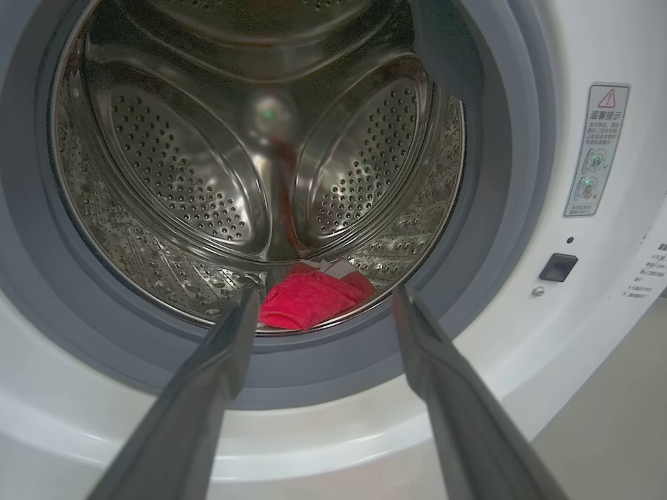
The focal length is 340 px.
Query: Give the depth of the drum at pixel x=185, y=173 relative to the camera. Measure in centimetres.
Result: 54.6 centimetres.
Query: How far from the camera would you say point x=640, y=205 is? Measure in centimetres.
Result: 22.8 centimetres.
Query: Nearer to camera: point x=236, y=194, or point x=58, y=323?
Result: Point x=58, y=323.
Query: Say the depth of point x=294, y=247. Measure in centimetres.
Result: 61.9 centimetres.
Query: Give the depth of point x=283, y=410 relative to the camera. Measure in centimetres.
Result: 29.2 centimetres.
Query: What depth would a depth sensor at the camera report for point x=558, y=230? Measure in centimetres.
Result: 24.2 centimetres.
